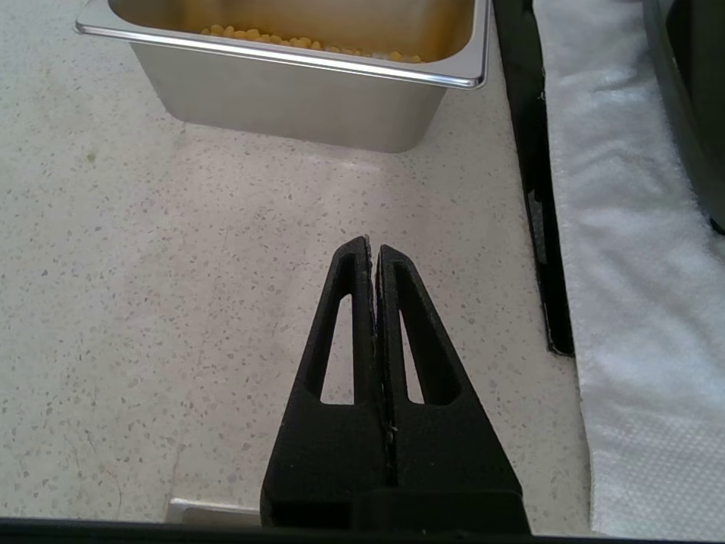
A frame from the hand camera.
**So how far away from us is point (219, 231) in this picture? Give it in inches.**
11.5 in

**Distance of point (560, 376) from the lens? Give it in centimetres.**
27.3 cm

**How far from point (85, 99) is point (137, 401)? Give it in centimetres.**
22.8 cm

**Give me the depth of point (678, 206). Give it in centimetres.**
31.7 cm

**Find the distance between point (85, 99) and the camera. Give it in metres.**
0.339 m

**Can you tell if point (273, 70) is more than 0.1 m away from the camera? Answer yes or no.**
yes

